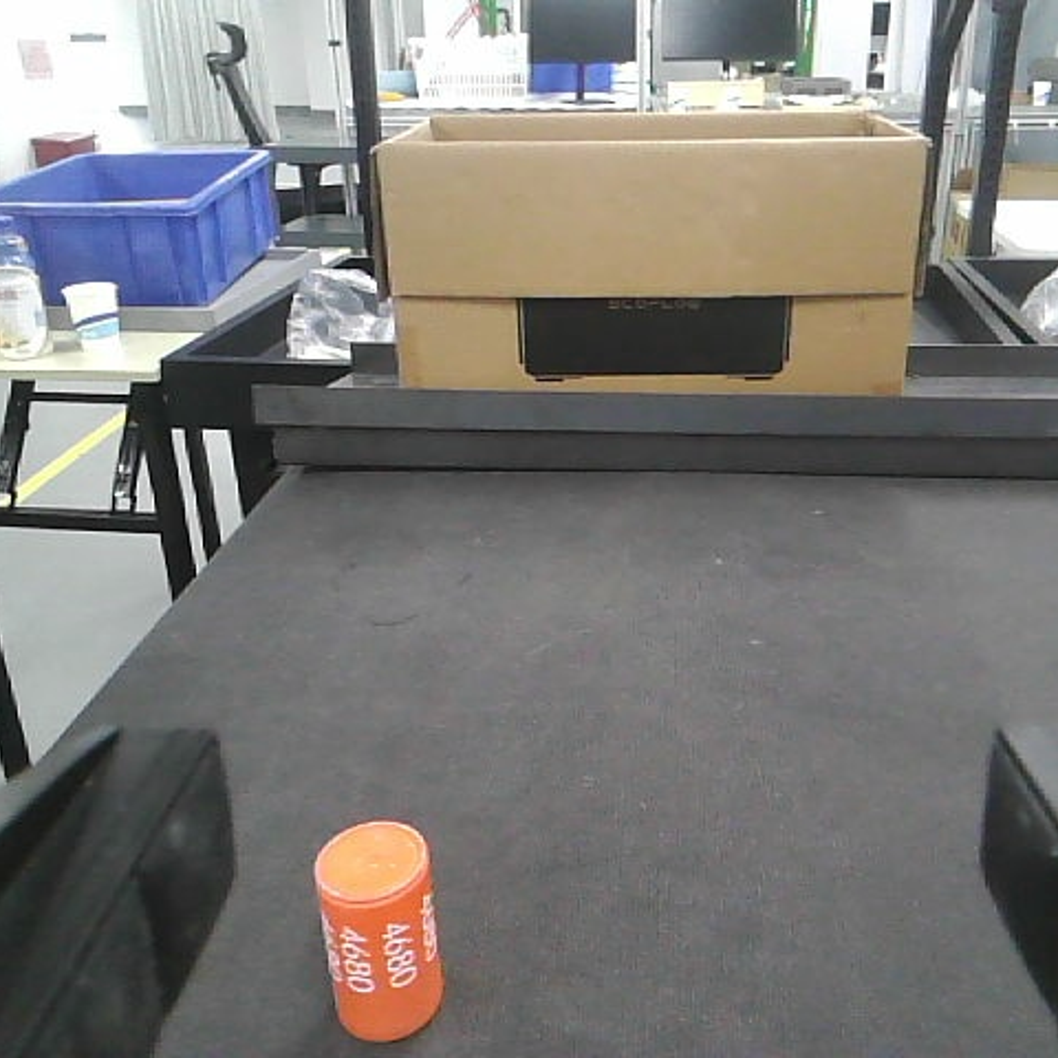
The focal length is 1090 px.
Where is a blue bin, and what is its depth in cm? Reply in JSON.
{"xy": [168, 225], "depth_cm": 145.4}
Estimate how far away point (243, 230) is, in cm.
171.2
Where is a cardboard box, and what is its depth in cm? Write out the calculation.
Location: (574, 252)
Endpoints: (386, 253), (913, 253)
Apparent size = 913 - 386 = 527 px
Actual size ≈ 43.5 cm
Distance = focal length · actual size / apparent size = 1090 · 43.5 / 527 = 90.0 cm
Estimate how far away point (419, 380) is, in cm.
93.4
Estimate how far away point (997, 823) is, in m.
0.099
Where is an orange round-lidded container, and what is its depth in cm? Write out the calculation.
Location: (373, 869)
Endpoints: (325, 938), (434, 925)
Apparent size = √((434 - 325)² + (938 - 925)²) = 110 px
Actual size ≈ 4.3 cm
Distance = focal length · actual size / apparent size = 1090 · 4.3 / 110 = 42.6 cm
